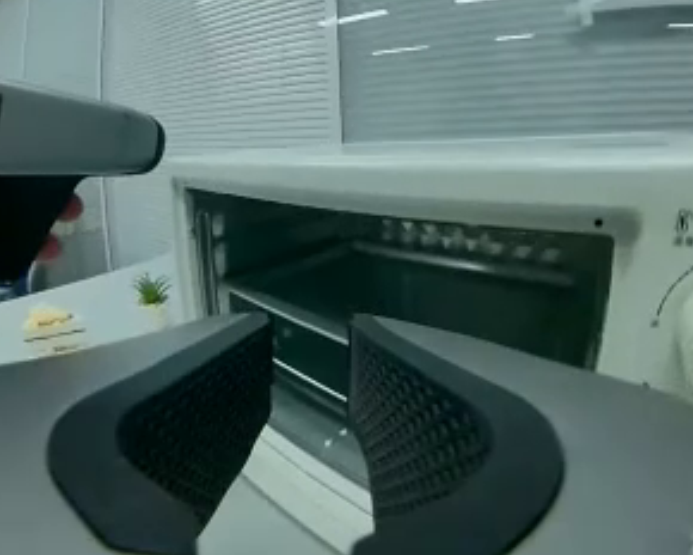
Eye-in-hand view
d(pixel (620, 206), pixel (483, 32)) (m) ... 0.659
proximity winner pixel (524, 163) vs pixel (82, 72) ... pixel (524, 163)
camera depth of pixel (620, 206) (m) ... 0.104
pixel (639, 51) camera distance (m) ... 0.470
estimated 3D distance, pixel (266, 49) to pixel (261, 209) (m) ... 0.639
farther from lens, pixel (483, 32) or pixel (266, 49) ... pixel (266, 49)
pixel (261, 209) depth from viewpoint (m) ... 0.368
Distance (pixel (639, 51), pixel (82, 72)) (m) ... 1.887
